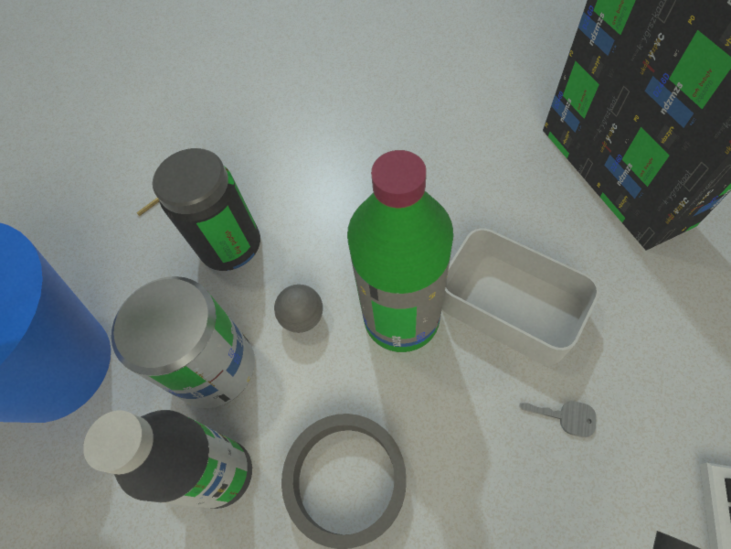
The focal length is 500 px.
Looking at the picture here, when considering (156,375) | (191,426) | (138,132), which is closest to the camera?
(191,426)

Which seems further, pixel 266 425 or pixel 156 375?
pixel 266 425

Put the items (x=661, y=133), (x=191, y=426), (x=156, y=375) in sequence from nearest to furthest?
(x=191, y=426), (x=156, y=375), (x=661, y=133)

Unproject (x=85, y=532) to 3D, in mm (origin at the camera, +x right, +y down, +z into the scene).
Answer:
(-219, 202, 389)

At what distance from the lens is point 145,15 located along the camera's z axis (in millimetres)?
680

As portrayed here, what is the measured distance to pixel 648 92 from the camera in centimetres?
38.6

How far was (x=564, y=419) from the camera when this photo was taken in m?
0.398

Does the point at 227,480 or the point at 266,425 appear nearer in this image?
the point at 227,480

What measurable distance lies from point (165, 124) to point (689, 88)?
519mm

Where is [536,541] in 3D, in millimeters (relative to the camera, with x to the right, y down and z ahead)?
(125, 195, 364)

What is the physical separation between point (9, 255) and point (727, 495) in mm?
540

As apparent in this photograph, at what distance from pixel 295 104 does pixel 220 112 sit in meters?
0.089

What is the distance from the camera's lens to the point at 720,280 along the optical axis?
0.445 meters

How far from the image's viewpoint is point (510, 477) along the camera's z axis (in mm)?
385

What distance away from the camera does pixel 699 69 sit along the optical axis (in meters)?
0.338

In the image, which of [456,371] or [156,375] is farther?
[456,371]

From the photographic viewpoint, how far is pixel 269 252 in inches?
19.40

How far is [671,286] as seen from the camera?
0.446m

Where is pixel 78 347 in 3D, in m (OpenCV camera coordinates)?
(-0.227, 0.057, 0.392)

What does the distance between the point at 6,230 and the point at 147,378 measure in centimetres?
15.5

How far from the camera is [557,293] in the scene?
44.8cm

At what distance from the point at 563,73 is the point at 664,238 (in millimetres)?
179

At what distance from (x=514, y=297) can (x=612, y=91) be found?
7.59 inches
